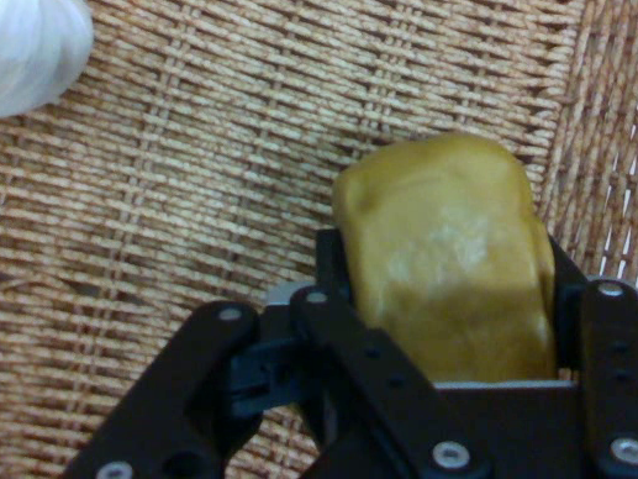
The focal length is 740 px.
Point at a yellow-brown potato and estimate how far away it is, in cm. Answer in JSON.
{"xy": [448, 245], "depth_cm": 16.2}
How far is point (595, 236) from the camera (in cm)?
21.6
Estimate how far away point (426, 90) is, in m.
0.220
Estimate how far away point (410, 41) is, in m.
0.220
